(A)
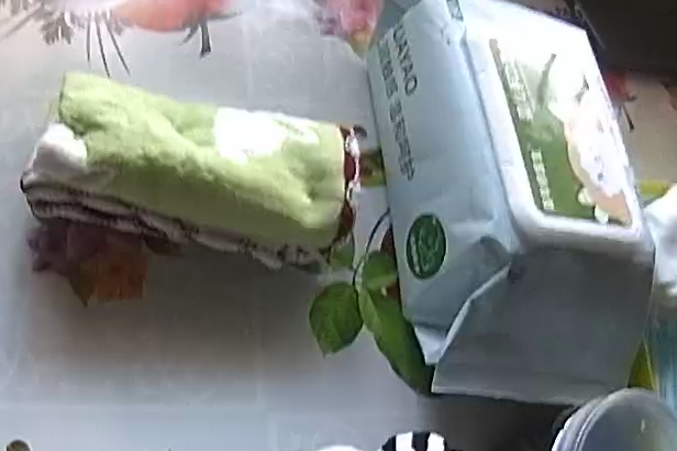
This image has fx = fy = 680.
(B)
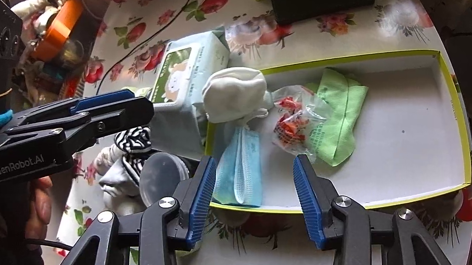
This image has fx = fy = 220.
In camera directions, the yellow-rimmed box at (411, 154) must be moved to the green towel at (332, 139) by 9 cm left, 2 cm up and 3 cm forward.
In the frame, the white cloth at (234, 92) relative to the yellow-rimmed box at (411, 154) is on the left.
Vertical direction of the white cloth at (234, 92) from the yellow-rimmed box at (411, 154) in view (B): up
